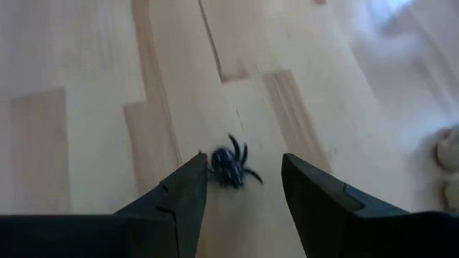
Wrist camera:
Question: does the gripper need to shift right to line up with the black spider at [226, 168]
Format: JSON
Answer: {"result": false}

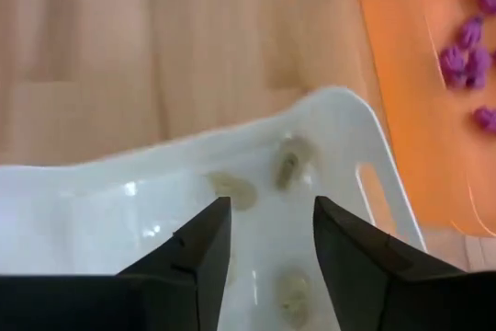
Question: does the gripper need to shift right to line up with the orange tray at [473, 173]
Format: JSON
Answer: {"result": true}

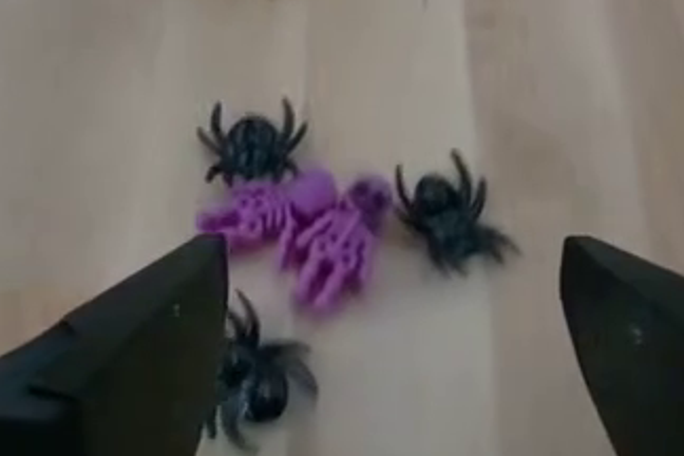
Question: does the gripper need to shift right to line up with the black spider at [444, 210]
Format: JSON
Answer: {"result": true}

